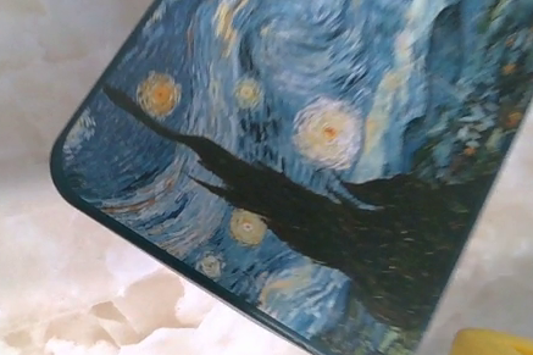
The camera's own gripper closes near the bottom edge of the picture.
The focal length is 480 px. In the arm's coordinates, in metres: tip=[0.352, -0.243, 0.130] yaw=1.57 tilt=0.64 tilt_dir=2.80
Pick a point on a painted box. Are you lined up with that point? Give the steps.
Painted box: at (336, 122)
Where the gripper would land if lowered straight down: (142, 290)
Offset right in the picture ≈ 0.051 m
Offset up in the picture ≈ 0.059 m
Picture right, in the arm's axes = (cos(yaw), sin(yaw)) = (cos(1.57), sin(1.57)) = (0.001, 1.000)
Picture up, in the arm's axes = (-sin(yaw), cos(yaw)) = (-1.000, 0.001)
Move = offset right * picture right + offset up * picture up = 0.051 * (0.001, 1.000) + 0.059 * (-1.000, 0.001) = (-0.059, 0.051) m
New position = tip + move = (0.352, -0.243) + (-0.059, 0.051) = (0.293, -0.192) m
Distance to move = sqrt((-0.059)^2 + 0.051^2) = 0.078 m
Lined up (within 0.02 m)? 0.078 >= 0.02, so no
